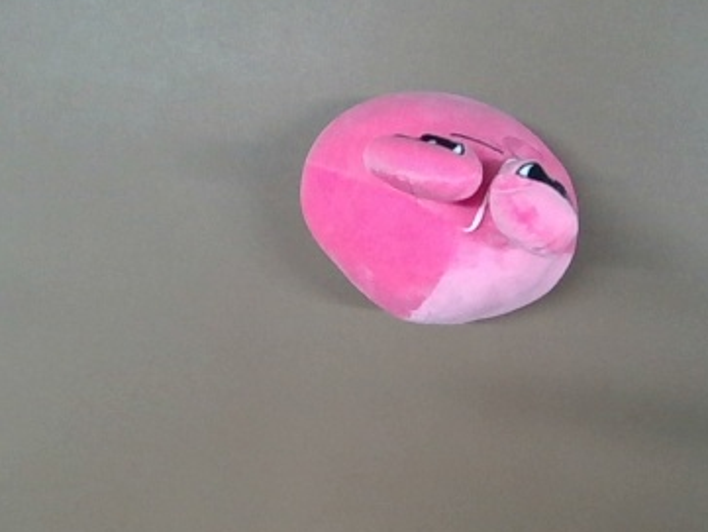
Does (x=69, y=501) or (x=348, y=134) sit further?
(x=69, y=501)

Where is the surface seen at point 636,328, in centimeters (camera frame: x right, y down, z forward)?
(21.6, 4.8, 57.1)

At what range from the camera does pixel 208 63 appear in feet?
1.902

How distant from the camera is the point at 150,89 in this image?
58.9 centimetres

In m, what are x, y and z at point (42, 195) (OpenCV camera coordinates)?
(-0.246, -0.055, 0.613)

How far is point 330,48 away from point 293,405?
27.7cm

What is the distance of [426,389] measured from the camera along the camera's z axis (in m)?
0.600

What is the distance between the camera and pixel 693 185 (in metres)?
0.550

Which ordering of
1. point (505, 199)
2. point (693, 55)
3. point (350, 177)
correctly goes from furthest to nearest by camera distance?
point (693, 55)
point (350, 177)
point (505, 199)

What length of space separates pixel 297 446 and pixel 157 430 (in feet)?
0.390

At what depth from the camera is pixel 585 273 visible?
1.870ft

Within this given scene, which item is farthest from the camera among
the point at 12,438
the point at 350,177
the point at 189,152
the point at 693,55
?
the point at 12,438

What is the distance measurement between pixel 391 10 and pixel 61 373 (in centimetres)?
39.2

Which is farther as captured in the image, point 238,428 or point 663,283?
point 238,428

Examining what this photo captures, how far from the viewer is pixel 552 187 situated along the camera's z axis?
411 millimetres

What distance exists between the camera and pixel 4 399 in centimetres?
64.8

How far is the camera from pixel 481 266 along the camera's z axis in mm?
448

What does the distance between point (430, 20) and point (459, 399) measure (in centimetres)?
28.5

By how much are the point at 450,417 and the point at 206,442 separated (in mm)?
204

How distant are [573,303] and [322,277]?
194mm

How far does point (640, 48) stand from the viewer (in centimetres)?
54.0

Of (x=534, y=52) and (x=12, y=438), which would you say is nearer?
(x=534, y=52)

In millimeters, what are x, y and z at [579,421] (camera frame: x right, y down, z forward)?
(179, 123, 588)
